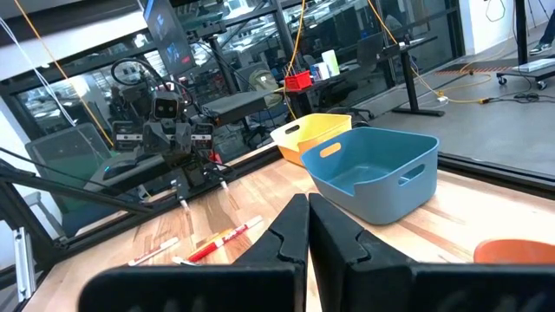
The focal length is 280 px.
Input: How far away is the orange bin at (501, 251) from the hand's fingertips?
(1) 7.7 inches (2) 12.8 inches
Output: 1
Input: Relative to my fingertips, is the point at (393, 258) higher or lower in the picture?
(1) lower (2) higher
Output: 1
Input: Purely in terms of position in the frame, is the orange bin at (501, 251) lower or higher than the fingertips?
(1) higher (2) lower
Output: 2
